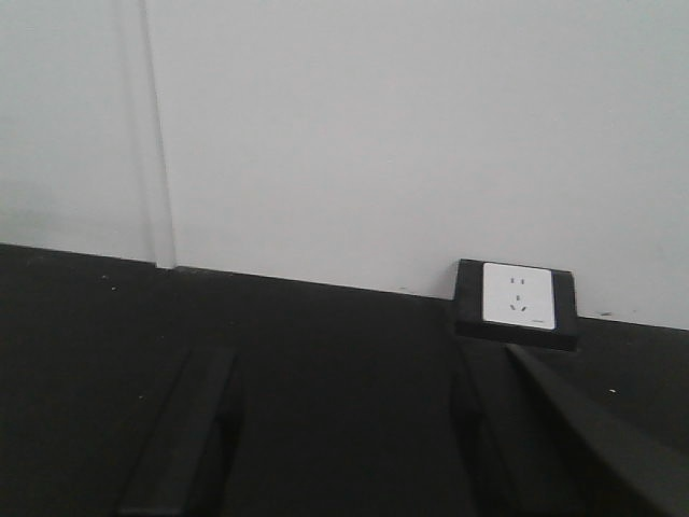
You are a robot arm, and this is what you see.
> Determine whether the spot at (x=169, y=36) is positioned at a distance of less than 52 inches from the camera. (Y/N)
Y
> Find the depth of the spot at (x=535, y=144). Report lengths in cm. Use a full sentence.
From the viewpoint of this photo, the spot at (x=535, y=144) is 65.6 centimetres away.
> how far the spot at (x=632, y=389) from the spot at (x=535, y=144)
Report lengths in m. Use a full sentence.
The segment joining the spot at (x=632, y=389) and the spot at (x=535, y=144) has a length of 0.304 metres.
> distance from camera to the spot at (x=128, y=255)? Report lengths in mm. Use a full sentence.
Relative to the camera, the spot at (x=128, y=255) sits at a depth of 831 millimetres.
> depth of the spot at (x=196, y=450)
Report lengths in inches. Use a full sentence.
The depth of the spot at (x=196, y=450) is 3.2 inches.
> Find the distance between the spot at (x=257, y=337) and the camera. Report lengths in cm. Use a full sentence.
The distance from the camera to the spot at (x=257, y=337) is 66.3 centimetres.
